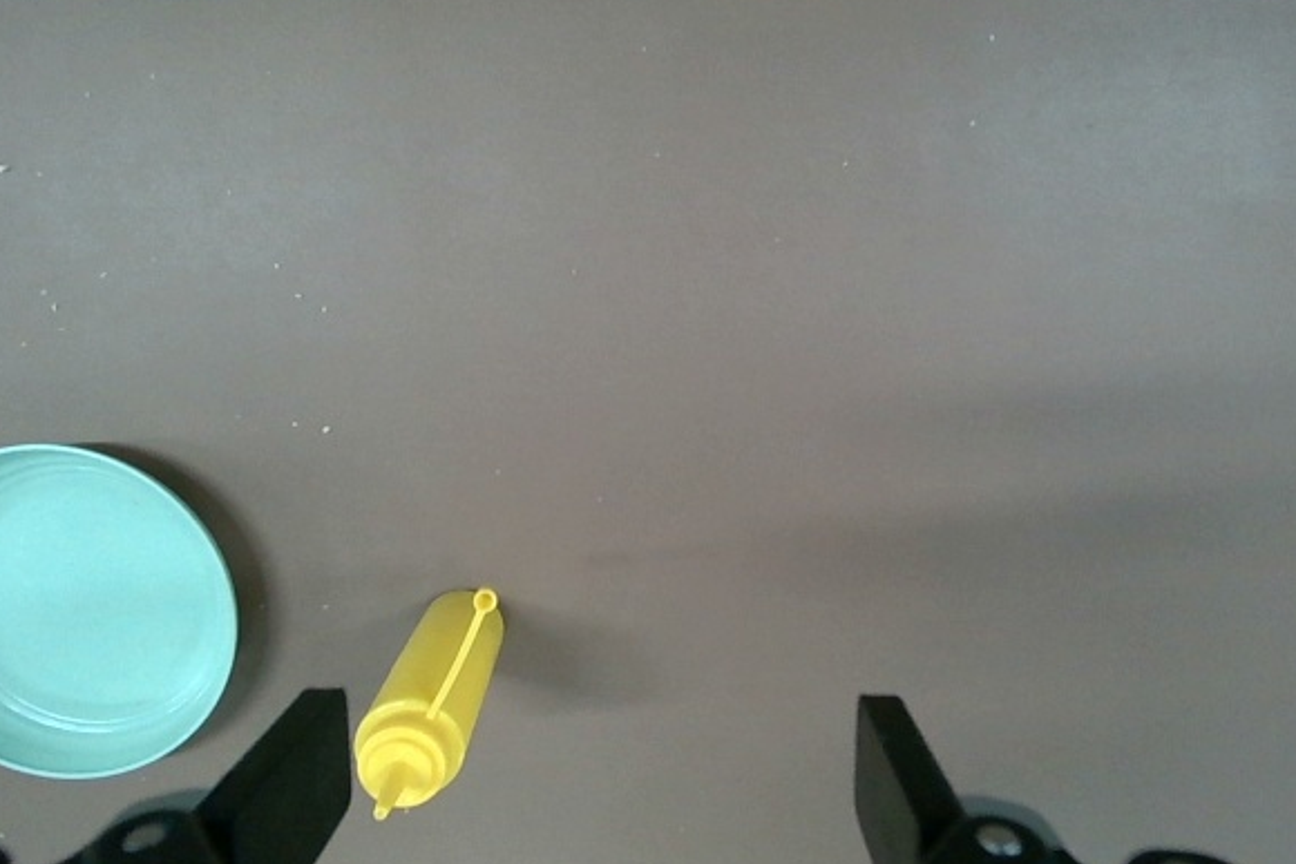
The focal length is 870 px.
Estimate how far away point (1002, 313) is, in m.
0.488
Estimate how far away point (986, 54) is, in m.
0.468
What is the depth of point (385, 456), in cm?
49.7
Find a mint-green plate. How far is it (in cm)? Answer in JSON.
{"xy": [90, 586], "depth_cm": 50.3}
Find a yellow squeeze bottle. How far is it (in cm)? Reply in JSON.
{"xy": [412, 735], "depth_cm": 35.9}
